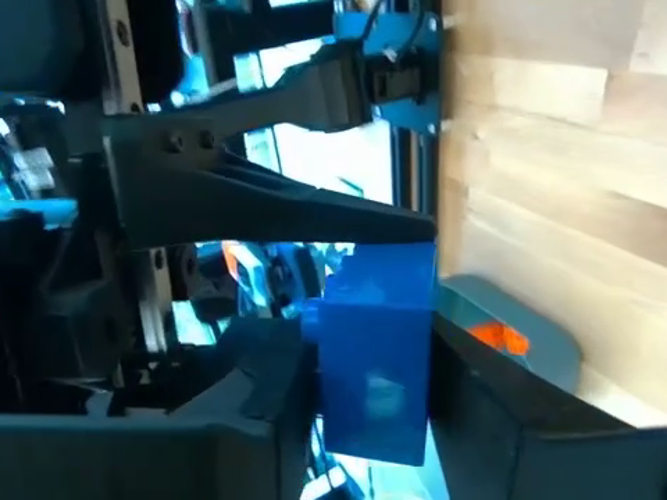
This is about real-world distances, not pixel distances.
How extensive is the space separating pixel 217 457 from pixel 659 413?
0.50 meters

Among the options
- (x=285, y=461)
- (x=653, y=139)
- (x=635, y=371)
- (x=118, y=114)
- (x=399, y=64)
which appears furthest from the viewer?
(x=399, y=64)

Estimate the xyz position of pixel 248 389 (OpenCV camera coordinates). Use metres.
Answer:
(-0.013, 0.021, 0.067)

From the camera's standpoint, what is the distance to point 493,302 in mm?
489

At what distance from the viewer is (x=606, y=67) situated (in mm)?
340

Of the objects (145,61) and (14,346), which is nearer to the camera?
(14,346)

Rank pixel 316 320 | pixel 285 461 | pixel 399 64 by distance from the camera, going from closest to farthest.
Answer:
pixel 285 461
pixel 316 320
pixel 399 64

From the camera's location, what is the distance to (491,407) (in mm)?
66

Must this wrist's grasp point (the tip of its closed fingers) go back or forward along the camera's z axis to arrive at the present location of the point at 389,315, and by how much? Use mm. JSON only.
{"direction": "back", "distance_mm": 28}

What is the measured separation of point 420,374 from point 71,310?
90 mm

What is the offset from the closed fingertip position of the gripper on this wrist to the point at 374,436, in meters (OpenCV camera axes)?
(-0.001, 0.017, -0.020)

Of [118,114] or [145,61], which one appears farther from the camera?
[145,61]

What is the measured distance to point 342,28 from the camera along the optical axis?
526mm

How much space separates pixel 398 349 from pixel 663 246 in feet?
1.19

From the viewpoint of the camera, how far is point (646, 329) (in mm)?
389

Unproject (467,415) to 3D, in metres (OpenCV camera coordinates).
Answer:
(0.023, 0.028, 0.075)

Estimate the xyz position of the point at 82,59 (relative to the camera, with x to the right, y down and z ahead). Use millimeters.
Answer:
(-66, -50, 117)

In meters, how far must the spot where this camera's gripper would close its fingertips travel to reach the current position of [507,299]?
0.43

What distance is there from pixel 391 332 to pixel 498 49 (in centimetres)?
41.8

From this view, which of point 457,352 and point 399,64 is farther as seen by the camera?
point 399,64

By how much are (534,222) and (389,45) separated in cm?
24.6

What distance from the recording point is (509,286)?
524 millimetres

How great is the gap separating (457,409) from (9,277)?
4.37 inches

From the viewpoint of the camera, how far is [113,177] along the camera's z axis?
0.370 feet

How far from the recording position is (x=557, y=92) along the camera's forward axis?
0.38m

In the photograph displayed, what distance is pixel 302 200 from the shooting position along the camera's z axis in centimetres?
11.6

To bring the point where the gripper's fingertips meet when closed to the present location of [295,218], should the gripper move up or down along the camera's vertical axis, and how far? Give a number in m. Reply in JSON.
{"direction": "up", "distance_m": 0.028}
